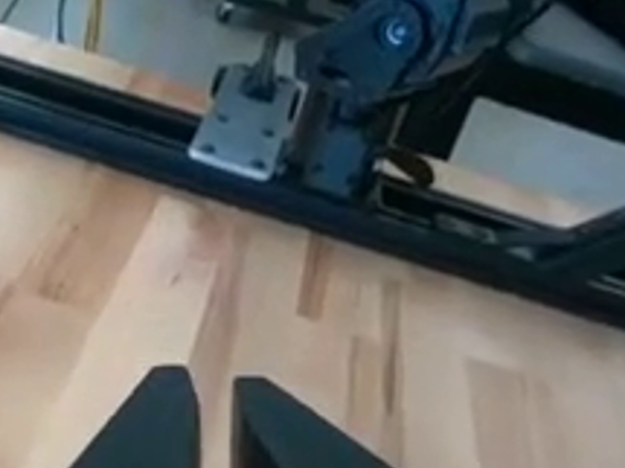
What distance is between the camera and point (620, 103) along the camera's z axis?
849mm

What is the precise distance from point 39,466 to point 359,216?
0.274 meters

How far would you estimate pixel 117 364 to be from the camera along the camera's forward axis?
0.392 meters

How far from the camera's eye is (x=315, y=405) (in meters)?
0.414

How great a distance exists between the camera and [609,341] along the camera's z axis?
55.6 centimetres

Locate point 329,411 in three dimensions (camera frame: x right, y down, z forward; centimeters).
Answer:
(0.6, 7.7, 41.5)

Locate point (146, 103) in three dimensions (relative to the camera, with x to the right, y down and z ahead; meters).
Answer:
(-0.107, -0.084, 0.595)

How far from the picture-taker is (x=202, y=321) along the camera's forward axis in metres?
0.440

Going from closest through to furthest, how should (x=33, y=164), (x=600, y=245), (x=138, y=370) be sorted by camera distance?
(x=138, y=370), (x=33, y=164), (x=600, y=245)

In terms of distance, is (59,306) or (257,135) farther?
(257,135)

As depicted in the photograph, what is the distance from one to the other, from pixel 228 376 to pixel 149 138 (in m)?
0.193

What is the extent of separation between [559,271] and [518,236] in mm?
29

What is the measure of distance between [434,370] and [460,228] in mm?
118

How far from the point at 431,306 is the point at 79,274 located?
19.5 cm

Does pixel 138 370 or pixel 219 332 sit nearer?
pixel 138 370

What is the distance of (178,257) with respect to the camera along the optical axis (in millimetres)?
483

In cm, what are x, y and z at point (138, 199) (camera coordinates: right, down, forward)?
(-9.9, -2.0, 52.2)

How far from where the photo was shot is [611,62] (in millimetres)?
871

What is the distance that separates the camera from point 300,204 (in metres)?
0.550

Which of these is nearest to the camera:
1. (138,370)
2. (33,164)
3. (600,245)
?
(138,370)

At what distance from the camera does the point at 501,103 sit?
2.890ft

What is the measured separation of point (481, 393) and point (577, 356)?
0.087 m
